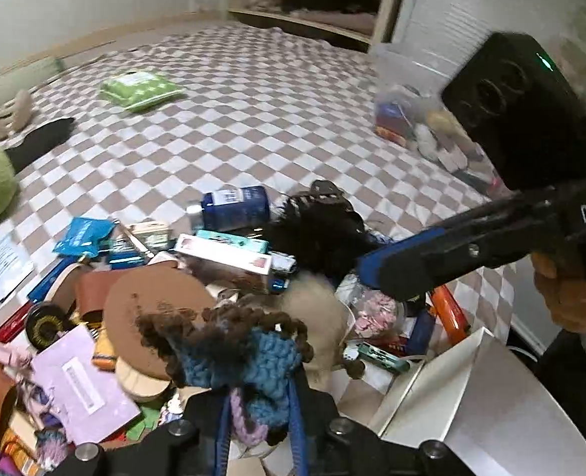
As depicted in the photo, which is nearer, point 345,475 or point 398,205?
point 345,475

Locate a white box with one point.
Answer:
[511, 428]

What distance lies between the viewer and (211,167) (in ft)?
1.453

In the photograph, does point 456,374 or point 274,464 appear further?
point 274,464

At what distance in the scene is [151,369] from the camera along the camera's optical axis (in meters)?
0.184

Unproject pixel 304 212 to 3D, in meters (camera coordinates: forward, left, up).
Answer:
(0.319, -0.012, 0.026)

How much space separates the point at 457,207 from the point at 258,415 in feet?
1.654

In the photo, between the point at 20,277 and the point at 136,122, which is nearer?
the point at 20,277

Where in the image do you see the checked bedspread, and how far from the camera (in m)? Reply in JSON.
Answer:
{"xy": [260, 112], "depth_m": 0.593}

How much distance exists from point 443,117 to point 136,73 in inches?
25.67

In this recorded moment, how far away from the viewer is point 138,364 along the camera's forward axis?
0.181 m

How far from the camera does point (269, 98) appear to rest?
0.651m

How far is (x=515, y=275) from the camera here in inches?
15.79

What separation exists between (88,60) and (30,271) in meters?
0.896

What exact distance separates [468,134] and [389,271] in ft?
0.436

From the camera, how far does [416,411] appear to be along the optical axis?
170mm

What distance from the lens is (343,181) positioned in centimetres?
47.2

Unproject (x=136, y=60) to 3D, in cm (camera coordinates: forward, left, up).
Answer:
(77.5, 46.6, 59.5)

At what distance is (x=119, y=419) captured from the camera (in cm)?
17.5
